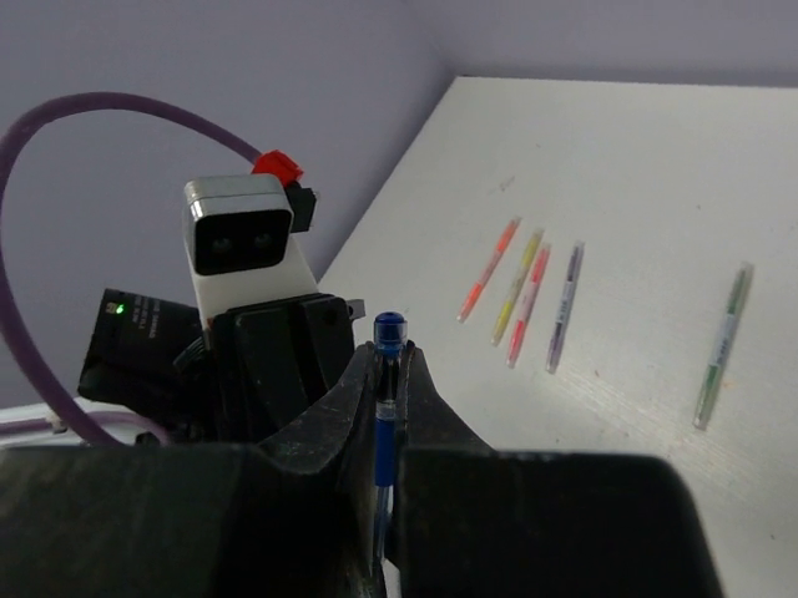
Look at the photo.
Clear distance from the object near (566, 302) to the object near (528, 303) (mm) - 29 millimeters
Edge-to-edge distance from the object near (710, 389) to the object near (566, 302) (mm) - 133 millimeters
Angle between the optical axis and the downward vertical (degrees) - 48 degrees
